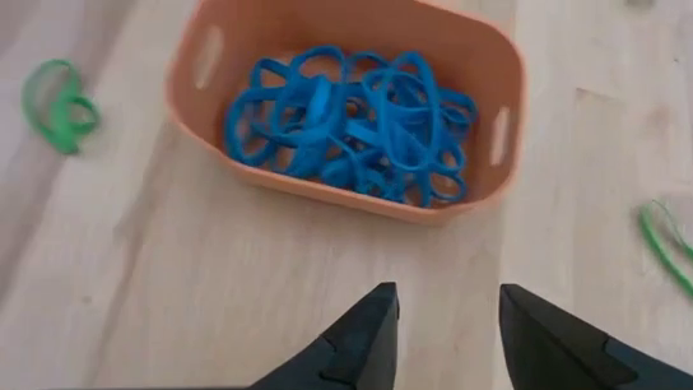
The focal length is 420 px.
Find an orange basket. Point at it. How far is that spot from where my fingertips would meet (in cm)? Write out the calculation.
Where the fingertips would meet: pixel (449, 301), depth ≈ 10.9 cm
Orange basket: pixel (344, 189), depth ≈ 21.0 cm
Ahead = object depth - fingertip depth = 21.0 - 10.9 = 10.1 cm
Right of the fingertips ≈ -4.3 cm
Down from the fingertips ≈ -4.0 cm
Distance = √(ahead² + right² + down²) = √(10.1² + (-4.3)² + (-4.0)²) = 11.7 cm
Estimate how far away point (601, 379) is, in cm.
6.2
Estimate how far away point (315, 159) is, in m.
0.201
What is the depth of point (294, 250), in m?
0.215
